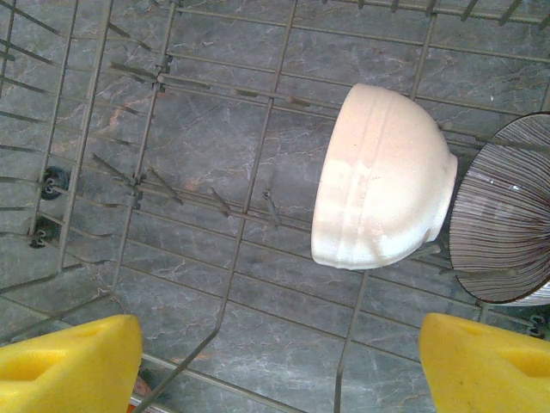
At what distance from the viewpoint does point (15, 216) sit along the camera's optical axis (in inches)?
14.93

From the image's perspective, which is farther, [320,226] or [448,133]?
[448,133]

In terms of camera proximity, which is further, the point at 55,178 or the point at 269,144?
the point at 55,178

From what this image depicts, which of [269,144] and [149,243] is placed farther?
[149,243]

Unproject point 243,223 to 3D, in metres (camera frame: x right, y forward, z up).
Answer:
(-0.029, 0.284, -0.016)

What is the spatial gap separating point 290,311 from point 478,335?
0.818 ft

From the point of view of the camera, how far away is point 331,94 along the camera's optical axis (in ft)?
0.995

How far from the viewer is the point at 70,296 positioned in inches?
14.31

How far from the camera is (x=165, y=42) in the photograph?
299 mm

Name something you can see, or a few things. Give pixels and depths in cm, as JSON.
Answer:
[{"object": "cream bowl", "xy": [382, 177], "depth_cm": 16.0}, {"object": "striped bowl", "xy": [506, 216], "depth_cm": 22.9}]

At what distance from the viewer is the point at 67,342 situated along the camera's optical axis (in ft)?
0.238

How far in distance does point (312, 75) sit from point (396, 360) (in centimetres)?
26.5

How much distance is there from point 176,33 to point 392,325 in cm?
34.6

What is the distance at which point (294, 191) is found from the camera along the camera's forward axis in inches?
12.23

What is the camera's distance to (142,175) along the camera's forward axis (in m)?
0.308

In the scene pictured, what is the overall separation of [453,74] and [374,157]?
18.1cm

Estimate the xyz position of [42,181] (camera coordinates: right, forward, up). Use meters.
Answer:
(-0.234, 0.330, 0.021)

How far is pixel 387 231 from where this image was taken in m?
0.168
